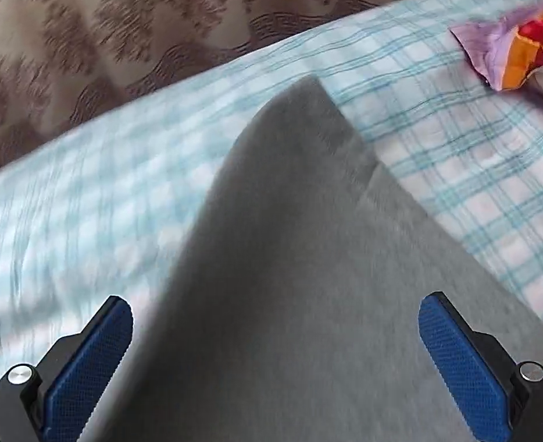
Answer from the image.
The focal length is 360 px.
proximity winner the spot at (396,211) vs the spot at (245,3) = the spot at (396,211)
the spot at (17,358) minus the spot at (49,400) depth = 161 millimetres
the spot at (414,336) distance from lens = 179 millimetres
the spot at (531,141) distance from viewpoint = 216 millimetres
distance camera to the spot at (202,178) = 255 millimetres
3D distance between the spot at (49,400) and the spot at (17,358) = 236 millimetres
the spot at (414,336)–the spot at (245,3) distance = 525 millimetres
